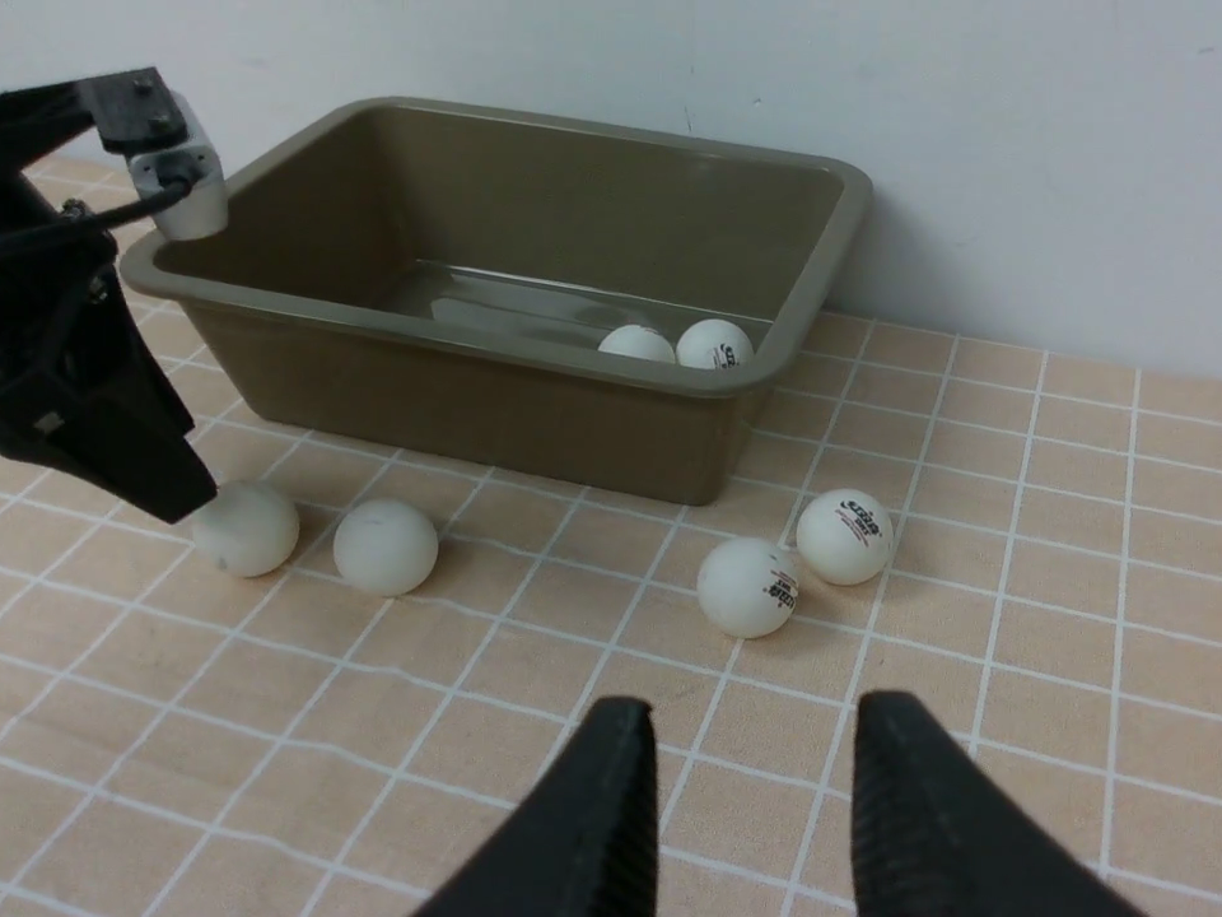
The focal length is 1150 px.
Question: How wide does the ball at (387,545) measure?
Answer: I'd say 4.1 cm.

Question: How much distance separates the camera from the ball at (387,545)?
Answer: Estimated at 46.1 cm.

